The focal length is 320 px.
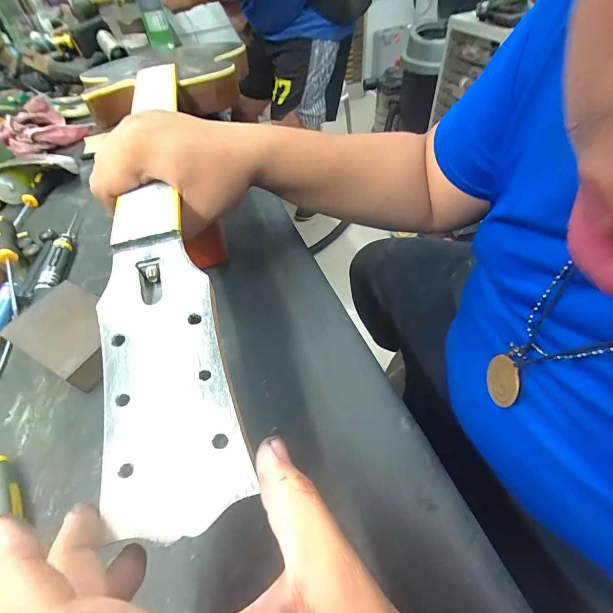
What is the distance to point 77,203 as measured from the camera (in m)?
0.439

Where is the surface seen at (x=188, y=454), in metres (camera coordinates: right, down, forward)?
(-0.058, 0.073, 0.158)

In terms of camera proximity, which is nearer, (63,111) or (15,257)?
(15,257)

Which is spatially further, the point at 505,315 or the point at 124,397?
the point at 505,315

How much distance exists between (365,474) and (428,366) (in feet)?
1.255

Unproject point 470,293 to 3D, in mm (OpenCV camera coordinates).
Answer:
(189, -15, 369)

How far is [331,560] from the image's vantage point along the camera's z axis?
113 millimetres

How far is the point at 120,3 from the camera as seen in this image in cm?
109.1

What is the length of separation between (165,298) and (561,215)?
0.838 feet

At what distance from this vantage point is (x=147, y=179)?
23.8cm

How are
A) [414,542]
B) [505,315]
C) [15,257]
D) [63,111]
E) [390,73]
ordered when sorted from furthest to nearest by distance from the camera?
[390,73] → [63,111] → [15,257] → [505,315] → [414,542]

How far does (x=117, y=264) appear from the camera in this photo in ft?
0.665

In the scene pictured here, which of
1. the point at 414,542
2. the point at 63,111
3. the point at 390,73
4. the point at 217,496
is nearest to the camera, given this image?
the point at 217,496

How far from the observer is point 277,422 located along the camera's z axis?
9.32 inches

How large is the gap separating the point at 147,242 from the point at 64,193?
1.196 ft

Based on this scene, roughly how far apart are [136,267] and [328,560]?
185 mm

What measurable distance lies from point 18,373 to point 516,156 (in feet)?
1.483

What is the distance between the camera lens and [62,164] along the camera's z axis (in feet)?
1.512

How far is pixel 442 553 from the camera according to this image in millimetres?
180

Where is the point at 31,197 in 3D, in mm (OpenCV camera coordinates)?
(-370, -147, 429)

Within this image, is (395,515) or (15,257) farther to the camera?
(15,257)

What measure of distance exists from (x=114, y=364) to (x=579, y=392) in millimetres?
280

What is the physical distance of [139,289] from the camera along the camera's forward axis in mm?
195
